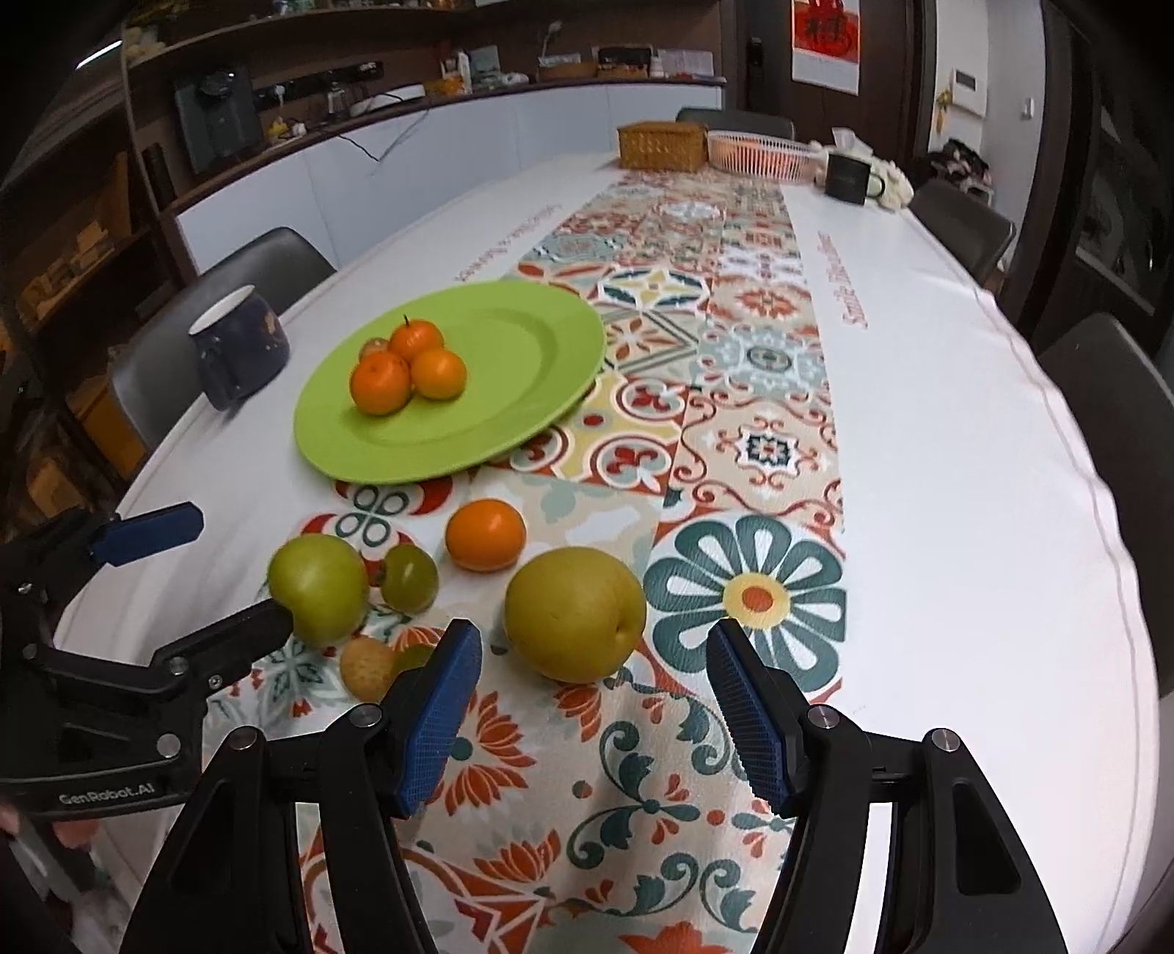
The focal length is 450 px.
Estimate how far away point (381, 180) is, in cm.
95.8
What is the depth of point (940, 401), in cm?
25.6
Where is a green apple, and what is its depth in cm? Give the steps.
Position in the image: (577, 610)
Opposite edges: (524, 566), (626, 658)
Size in pixels = √((626 - 524)² + (658 - 566)²) = 137 px
Actual size ≈ 4.7 cm
Depth = focal length · actual size / size in pixels = 450 · 4.7 / 137 = 15.4 cm
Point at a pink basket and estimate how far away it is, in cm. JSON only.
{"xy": [748, 153], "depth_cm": 64.3}
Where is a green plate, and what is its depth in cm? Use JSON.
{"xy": [527, 343], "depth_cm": 30.1}
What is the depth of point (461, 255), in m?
0.45
